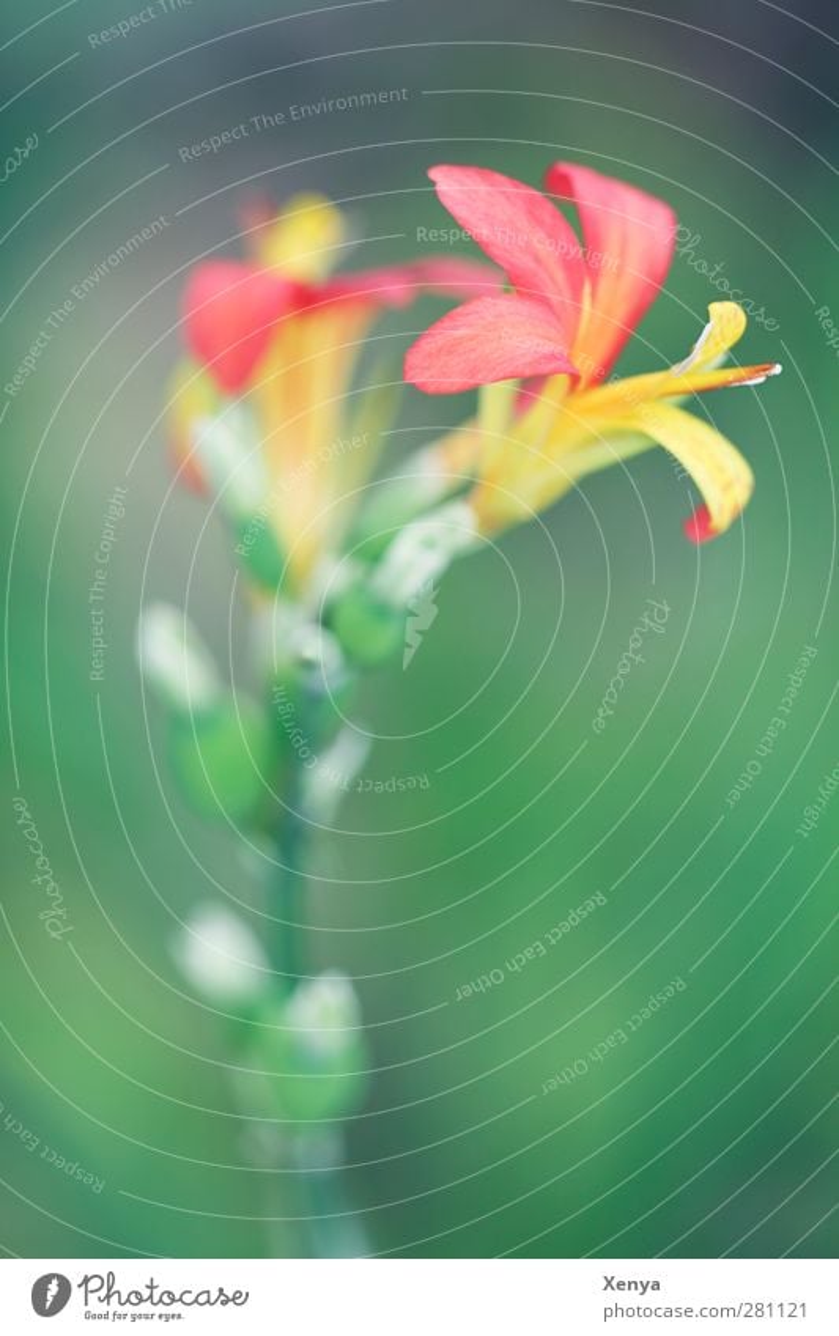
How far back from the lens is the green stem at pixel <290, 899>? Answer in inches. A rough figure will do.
The green stem at pixel <290, 899> sits about 12 in away.
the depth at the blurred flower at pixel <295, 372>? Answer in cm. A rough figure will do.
The blurred flower at pixel <295, 372> sits about 29 cm away.
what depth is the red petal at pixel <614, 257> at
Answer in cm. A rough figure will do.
It's roughly 29 cm from the lens.
